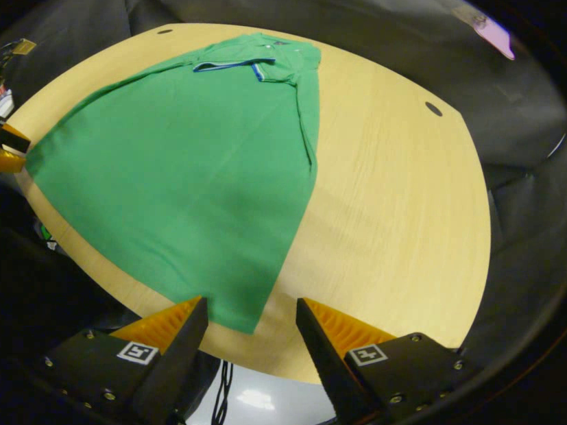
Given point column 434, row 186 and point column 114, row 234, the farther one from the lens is point column 434, row 186.
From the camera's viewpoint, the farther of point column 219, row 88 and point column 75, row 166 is point column 219, row 88.
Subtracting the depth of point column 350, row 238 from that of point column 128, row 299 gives -6 cm.
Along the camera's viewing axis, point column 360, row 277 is 19 cm out.
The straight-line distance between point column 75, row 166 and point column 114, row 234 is 13 cm.
